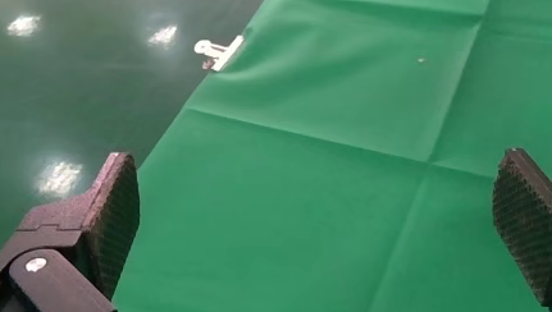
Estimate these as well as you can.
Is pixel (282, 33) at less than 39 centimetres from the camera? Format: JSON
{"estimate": false}
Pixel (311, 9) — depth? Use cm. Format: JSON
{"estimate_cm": 81.0}
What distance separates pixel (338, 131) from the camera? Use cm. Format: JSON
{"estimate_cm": 65.7}
